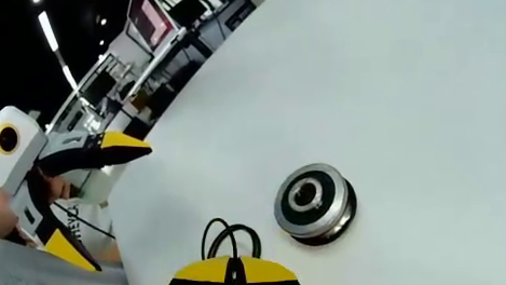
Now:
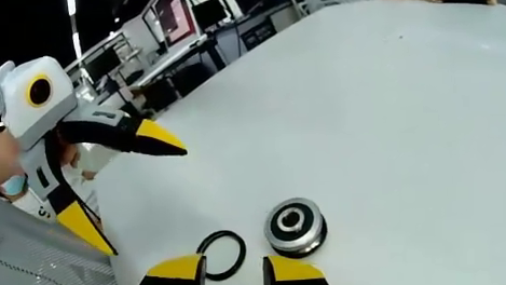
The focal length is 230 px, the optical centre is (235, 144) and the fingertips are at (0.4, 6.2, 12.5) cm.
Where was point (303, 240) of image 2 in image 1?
[327, 217]
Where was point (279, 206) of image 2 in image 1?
[288, 181]
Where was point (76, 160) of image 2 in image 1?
[66, 191]
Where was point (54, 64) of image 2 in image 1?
[14, 111]
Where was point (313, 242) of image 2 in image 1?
[342, 218]
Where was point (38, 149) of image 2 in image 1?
[22, 191]
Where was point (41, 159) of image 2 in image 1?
[26, 199]
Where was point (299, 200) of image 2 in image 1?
[311, 167]
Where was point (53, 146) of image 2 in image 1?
[37, 184]
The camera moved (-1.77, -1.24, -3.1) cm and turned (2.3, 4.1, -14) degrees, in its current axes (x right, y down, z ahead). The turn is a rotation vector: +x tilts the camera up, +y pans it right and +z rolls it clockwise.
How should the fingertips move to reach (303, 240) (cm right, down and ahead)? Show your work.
In image 1: (327, 217)
Lens distortion: too large to triangulate
Depth by eye: about 13.5 cm
Right of the camera: about 4.4 cm
Down from the camera: about 6.2 cm
From the fingertips = (right, down, depth) - fingertips = (4.4, 6.2, 13.5) - (0.4, 6.2, 12.5) = (4.0, 0.0, 1.0) cm
Would closing now pinch that exact spot? maybe
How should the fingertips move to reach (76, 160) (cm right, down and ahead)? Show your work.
In image 1: (66, 191)
Lens distortion: too large to triangulate
Depth by eye: about 22.2 cm
Right of the camera: about -18.6 cm
Down from the camera: about 1.8 cm
From the fingertips = (right, down, depth) - fingertips = (-18.6, 1.8, 22.2) - (0.4, 6.2, 12.5) = (-19.0, -4.4, 9.7) cm
Would closing now pinch that exact spot? no
